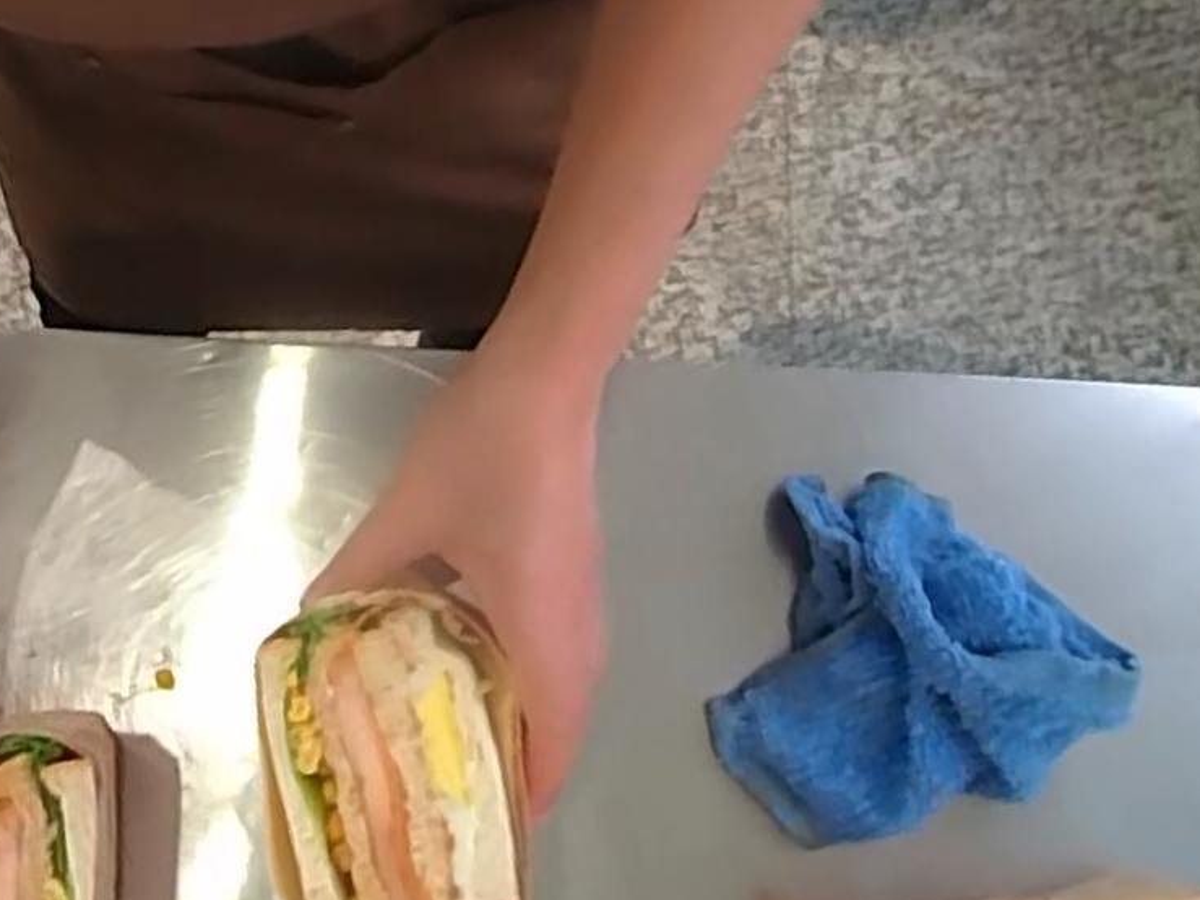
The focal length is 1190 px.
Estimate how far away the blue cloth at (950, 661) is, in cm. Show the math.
Edges: (706, 704), (1134, 704)
Physical span ≈ 15.3 cm
Span in pixels = 1134 - 706 = 428 px
Distance from the camera = focal length * physical span / span in pixels = 1190 * 15.3 / 428 = 42.5 cm
